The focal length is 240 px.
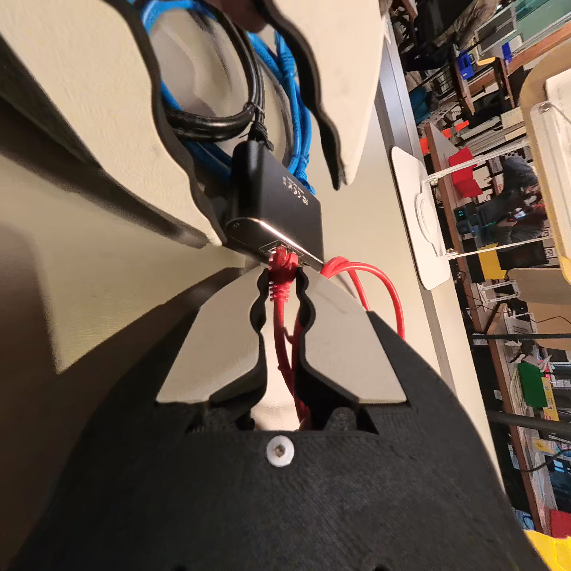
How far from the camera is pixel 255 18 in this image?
0.096 m

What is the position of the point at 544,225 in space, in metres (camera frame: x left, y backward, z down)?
(-1.706, -1.575, -0.394)

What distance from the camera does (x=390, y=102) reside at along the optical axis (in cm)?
39.9

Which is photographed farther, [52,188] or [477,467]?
[52,188]

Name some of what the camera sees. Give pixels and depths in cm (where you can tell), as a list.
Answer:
- clear acrylic stand (417, 216)
- cream table (355, 216): 25.9 cm
- bundled blue cord (298, 124)
- coiled black cable (216, 123)

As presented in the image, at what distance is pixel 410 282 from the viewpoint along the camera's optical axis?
1.086 feet

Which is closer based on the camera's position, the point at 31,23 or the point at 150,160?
the point at 31,23

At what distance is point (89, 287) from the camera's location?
0.327 ft

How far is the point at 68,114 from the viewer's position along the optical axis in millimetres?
65

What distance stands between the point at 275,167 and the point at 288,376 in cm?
11.4

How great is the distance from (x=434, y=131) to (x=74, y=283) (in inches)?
72.62

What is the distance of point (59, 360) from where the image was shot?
0.296 ft

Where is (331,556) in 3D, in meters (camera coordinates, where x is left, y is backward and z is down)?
(-0.007, -0.038, 0.042)

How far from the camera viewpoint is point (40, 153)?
96mm

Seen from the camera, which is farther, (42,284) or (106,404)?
(42,284)

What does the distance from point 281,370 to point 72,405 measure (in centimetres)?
8.5

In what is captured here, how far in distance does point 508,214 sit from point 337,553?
2.199 meters

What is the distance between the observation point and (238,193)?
0.120 meters
